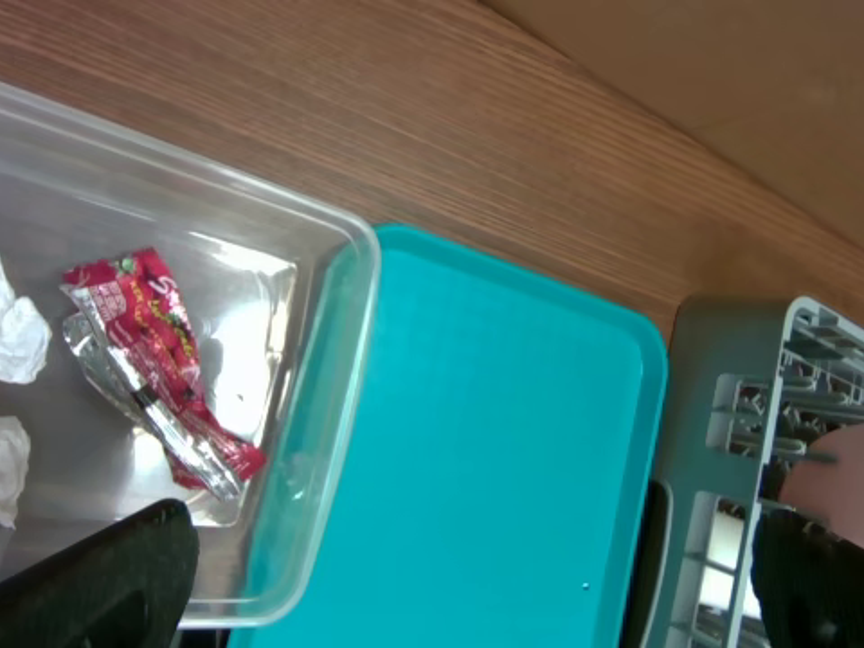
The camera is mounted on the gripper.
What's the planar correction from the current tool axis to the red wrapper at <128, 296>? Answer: It's 172 mm to the left and 41 mm down.
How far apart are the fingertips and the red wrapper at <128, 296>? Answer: Around 262 mm to the red wrapper at <128, 296>.
